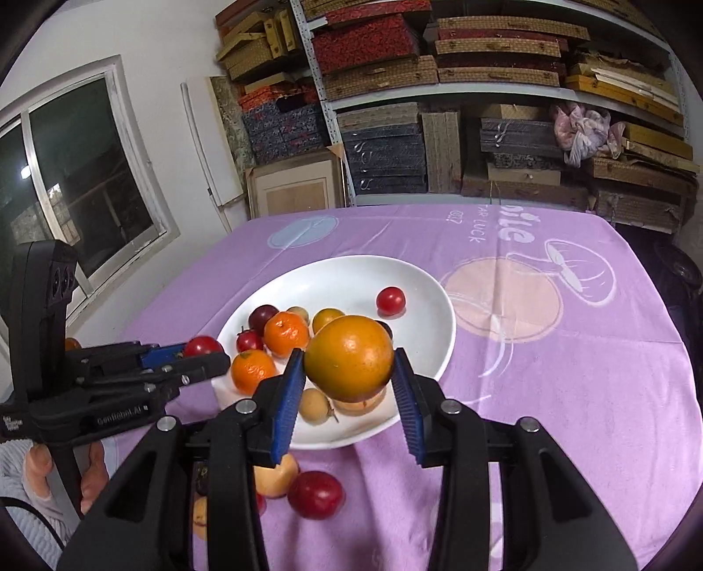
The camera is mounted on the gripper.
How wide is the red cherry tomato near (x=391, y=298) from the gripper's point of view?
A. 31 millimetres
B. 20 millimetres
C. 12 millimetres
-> A. 31 millimetres
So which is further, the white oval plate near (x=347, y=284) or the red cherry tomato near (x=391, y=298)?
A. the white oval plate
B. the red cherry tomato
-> A. the white oval plate
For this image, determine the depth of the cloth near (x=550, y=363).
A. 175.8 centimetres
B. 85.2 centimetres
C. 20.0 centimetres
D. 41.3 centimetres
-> C. 20.0 centimetres
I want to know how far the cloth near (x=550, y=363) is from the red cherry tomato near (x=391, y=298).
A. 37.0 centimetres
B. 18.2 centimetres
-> B. 18.2 centimetres
